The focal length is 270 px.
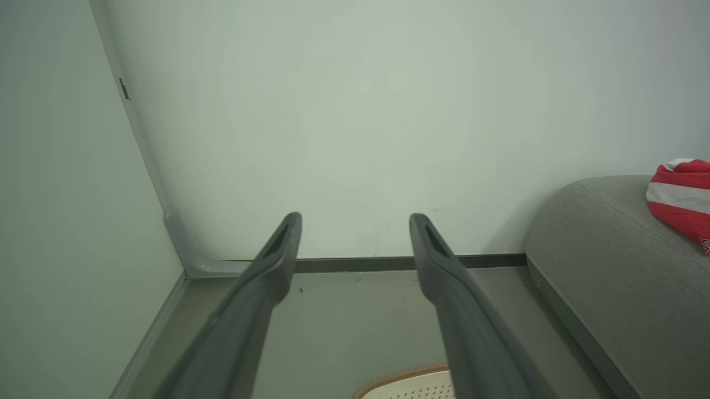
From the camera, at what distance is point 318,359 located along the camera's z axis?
554mm

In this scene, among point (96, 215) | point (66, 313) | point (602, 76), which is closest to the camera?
point (66, 313)

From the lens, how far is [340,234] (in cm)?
69.7

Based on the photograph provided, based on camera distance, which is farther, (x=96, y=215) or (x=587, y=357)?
(x=587, y=357)

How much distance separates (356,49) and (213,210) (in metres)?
0.477

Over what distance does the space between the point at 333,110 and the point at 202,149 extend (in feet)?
0.942

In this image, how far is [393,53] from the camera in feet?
1.589

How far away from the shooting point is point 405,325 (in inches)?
24.78

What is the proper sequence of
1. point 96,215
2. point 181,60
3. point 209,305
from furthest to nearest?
1. point 209,305
2. point 181,60
3. point 96,215

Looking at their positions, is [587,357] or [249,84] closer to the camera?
[249,84]

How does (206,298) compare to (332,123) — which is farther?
(206,298)

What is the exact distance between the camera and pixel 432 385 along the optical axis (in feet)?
1.371

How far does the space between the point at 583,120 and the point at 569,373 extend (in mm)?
543

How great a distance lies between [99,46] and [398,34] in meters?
0.503

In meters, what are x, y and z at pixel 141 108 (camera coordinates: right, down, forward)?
(-0.419, -0.201, 0.502)

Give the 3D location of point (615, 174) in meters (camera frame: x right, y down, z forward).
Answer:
(0.648, -0.091, 0.639)

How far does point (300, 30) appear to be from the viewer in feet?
1.501

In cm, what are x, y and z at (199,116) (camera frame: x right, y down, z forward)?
(-31.1, -18.9, 52.2)

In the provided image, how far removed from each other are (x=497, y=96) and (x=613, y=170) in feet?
1.267

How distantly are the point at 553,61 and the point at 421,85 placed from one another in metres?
0.259

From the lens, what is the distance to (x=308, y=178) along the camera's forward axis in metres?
0.609

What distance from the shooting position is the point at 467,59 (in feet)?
1.619

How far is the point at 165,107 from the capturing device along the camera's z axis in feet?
1.663
